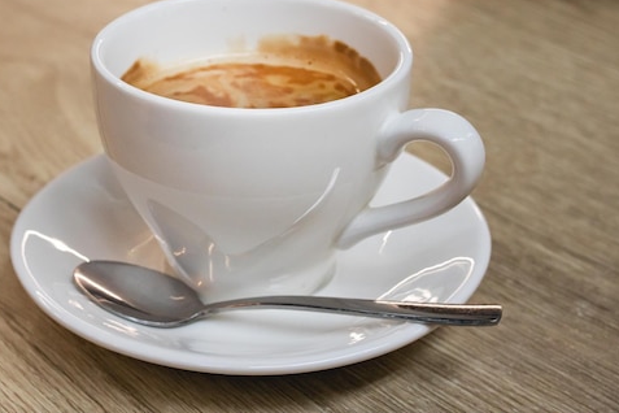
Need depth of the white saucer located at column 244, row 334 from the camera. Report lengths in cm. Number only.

43.8

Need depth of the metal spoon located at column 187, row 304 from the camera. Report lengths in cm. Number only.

44.8

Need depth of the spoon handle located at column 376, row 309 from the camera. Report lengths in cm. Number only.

42.7

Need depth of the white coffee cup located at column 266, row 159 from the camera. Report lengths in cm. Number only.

42.1

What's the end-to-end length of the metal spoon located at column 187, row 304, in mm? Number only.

121

